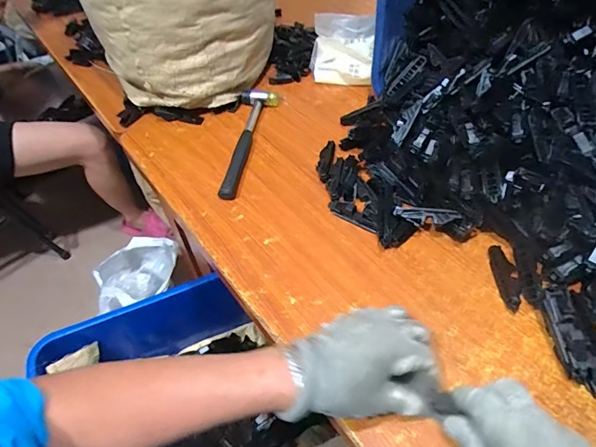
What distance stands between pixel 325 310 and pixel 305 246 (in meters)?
0.091

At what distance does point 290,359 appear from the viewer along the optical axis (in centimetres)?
34.9

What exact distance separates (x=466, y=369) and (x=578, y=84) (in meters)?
0.349

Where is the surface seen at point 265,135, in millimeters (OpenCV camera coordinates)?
(-51, -140, 671)

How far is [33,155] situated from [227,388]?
0.833 metres

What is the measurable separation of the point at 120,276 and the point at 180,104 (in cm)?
56.9

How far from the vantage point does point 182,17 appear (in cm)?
59.9

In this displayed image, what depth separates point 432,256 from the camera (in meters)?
0.498

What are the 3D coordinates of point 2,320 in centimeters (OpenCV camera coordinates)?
(-85.3, 28.2, 122.5)

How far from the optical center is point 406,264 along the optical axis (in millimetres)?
493

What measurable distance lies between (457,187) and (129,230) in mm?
1120

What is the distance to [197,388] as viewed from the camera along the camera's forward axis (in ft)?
1.058

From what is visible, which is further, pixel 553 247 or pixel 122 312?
pixel 122 312

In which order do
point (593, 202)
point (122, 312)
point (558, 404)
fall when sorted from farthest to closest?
point (122, 312)
point (593, 202)
point (558, 404)

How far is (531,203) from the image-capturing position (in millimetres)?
499

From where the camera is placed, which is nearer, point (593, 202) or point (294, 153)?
point (593, 202)

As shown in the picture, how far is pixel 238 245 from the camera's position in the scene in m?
0.527

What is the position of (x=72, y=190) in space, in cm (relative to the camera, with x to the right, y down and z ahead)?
(-79.3, -11.7, 149.3)

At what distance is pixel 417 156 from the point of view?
544 millimetres

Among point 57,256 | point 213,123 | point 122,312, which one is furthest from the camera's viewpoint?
point 57,256

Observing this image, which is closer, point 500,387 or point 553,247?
point 500,387

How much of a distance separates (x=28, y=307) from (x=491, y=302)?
127.7 centimetres

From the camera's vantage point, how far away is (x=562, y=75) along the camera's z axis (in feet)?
1.586
